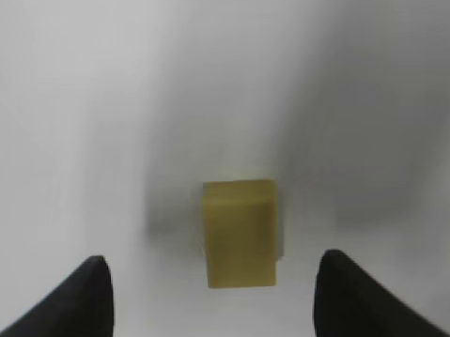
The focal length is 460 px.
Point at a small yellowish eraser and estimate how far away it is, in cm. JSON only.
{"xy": [240, 208], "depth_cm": 12.6}
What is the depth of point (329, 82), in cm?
11.9
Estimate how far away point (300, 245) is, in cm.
14.5
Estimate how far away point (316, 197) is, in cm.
13.6
